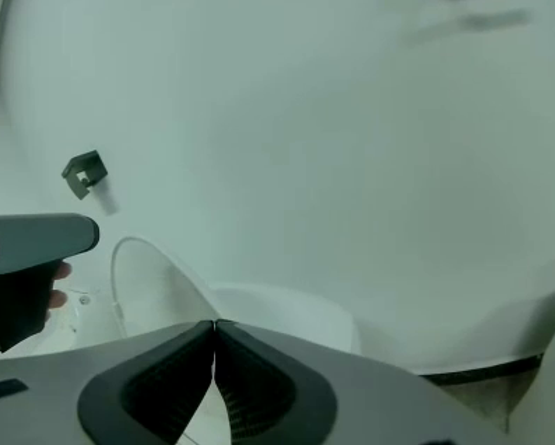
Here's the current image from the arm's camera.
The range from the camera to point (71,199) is 76.3 centimeters.
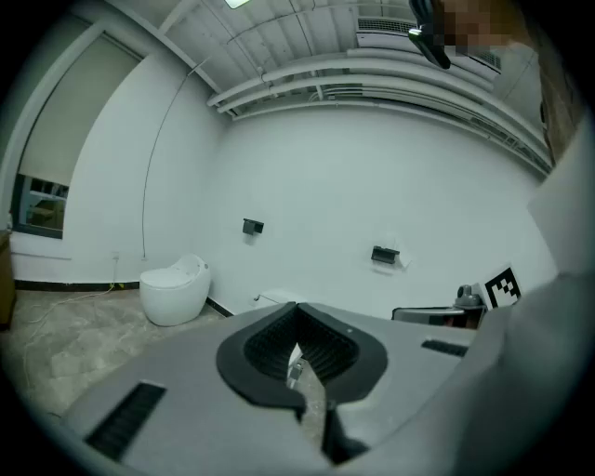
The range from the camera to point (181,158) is 138.4 centimeters.
